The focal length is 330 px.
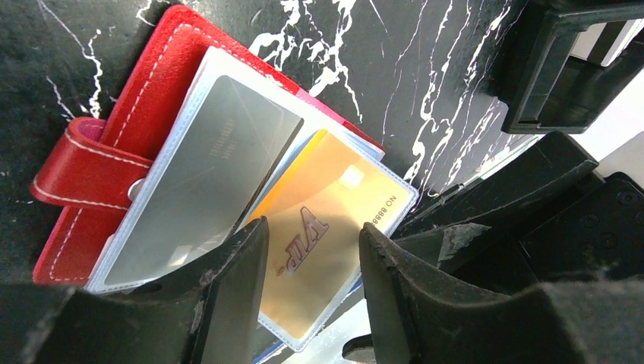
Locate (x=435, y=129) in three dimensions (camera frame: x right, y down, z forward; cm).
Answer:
(9.9, -4.6, 27.1)

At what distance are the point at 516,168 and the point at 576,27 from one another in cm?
14.9

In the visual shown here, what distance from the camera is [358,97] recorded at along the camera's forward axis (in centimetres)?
17.7

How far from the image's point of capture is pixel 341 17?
137mm

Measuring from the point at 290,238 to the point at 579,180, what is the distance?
0.131 m

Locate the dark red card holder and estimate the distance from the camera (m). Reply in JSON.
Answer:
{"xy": [145, 99], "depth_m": 0.098}

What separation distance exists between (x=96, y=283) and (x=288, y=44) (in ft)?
0.367

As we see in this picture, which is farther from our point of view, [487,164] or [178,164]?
[487,164]

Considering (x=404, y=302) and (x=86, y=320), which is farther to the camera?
(x=404, y=302)

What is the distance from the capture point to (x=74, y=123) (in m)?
0.087

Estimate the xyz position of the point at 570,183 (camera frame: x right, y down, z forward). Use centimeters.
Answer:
(11.1, -0.1, 14.2)

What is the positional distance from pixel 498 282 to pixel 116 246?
16.9cm

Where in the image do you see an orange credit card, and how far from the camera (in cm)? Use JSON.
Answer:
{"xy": [342, 190], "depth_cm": 15.1}

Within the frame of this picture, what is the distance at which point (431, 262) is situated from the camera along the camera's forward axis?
0.169 m

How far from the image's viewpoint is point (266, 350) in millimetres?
312

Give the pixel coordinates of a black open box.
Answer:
(563,76)

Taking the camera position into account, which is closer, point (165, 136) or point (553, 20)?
point (165, 136)

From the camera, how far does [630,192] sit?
127 mm

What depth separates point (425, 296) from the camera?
6.4 cm

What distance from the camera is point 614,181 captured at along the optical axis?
0.132 meters
